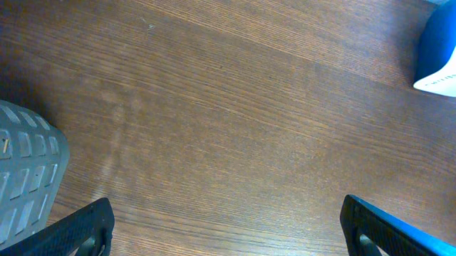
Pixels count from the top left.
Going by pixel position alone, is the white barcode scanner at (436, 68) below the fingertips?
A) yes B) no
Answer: B)
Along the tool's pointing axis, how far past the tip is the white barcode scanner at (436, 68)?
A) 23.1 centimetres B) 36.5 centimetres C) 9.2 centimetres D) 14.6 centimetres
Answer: A)
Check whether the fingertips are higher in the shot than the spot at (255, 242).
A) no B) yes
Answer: B)
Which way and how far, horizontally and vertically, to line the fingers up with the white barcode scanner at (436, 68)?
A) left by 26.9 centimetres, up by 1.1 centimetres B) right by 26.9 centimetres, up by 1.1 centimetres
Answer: B)
